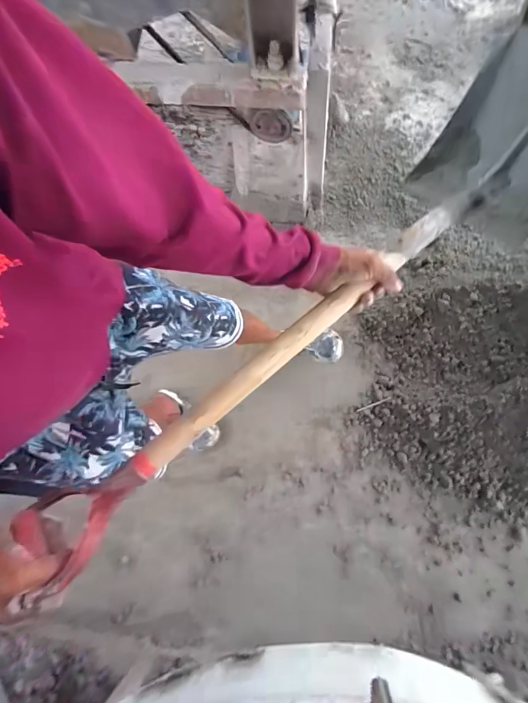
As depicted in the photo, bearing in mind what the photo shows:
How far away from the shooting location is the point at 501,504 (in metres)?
1.097

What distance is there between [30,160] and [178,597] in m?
1.326

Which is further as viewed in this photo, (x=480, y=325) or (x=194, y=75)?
(x=480, y=325)

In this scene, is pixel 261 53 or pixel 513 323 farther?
pixel 513 323

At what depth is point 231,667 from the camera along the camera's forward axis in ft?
1.971

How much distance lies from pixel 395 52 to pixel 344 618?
7.503 ft

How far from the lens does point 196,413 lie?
0.464 m

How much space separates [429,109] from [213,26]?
1.166m

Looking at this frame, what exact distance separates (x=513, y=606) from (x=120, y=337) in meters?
1.388

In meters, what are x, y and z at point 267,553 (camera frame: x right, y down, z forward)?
(0.022, 0.638, 1.166)

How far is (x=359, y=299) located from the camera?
18.82 inches

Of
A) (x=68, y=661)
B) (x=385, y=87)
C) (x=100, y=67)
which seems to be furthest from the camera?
(x=385, y=87)

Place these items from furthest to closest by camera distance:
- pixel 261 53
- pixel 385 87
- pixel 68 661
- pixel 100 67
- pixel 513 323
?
1. pixel 385 87
2. pixel 68 661
3. pixel 513 323
4. pixel 261 53
5. pixel 100 67

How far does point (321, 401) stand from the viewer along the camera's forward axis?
1252 mm

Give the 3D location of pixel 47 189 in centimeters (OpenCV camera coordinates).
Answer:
(-12.2, -9.5, 21.6)

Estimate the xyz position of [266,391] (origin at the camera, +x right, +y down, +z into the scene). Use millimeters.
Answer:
(19, 140, 1292)

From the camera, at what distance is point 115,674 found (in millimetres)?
1103

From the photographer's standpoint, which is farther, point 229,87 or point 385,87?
point 385,87

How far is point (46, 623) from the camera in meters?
1.213

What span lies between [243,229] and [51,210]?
189 millimetres

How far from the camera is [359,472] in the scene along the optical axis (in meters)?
1.188

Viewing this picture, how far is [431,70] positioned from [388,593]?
2.151 meters

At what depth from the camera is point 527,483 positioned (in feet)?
3.490
